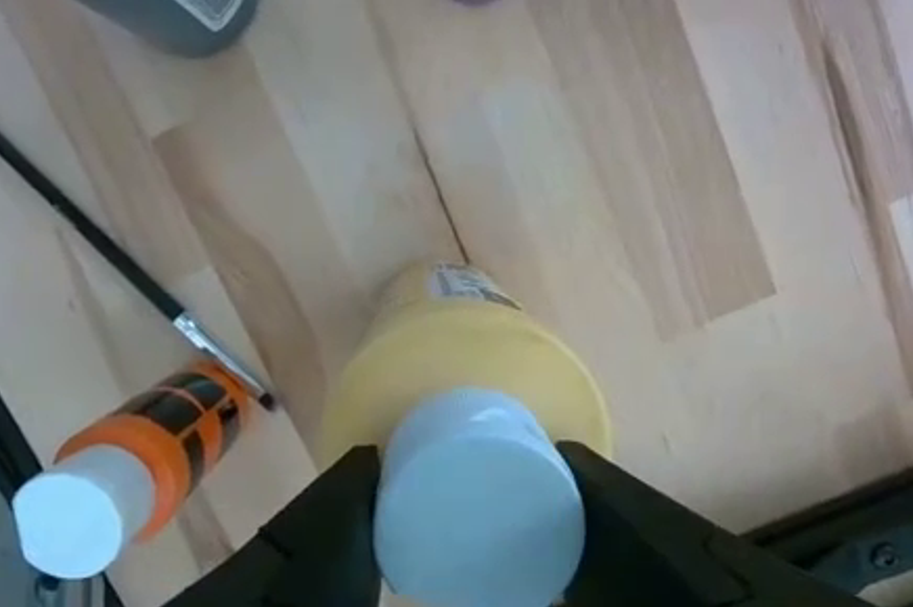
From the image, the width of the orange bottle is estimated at 32 mm.
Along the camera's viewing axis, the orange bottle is 157 mm out.
